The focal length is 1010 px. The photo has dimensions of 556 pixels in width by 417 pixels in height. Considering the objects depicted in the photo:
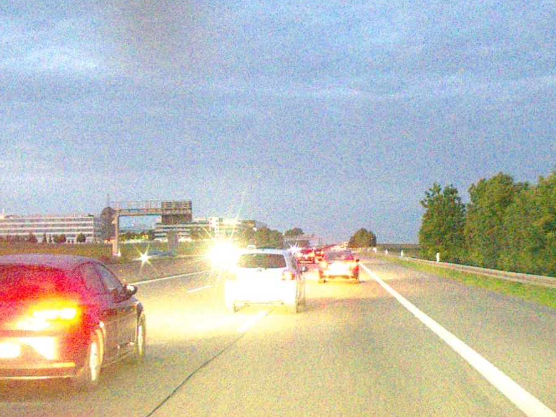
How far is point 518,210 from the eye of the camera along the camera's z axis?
49.9m

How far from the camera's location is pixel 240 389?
11271mm

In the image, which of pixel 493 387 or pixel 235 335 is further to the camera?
pixel 235 335

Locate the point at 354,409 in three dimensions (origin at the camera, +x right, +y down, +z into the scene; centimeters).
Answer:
(75, 189, 990)

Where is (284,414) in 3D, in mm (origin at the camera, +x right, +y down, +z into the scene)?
(65, 1850, 9555)

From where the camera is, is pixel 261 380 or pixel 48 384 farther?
pixel 261 380

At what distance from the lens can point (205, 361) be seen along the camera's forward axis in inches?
553

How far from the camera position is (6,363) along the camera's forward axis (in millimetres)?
9015

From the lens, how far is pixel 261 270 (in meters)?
23.0

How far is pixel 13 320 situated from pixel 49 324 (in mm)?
434

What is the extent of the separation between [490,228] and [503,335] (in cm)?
4187

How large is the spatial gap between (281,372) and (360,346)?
3.69 metres

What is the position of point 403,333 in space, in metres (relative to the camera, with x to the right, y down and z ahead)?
(2.37, 2.25, 19.05)

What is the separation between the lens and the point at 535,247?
43308 millimetres

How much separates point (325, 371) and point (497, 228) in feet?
152

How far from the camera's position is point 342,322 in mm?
22083

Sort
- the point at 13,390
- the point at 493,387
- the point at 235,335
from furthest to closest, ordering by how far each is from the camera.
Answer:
the point at 235,335, the point at 493,387, the point at 13,390

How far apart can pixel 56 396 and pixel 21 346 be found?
0.63 metres

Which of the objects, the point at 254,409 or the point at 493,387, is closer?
the point at 254,409

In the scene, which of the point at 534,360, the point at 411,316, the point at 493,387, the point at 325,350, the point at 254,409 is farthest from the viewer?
the point at 411,316

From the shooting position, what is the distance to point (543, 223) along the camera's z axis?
42.6m

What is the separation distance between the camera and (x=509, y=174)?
6263 cm

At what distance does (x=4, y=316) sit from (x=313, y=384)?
12.7 ft
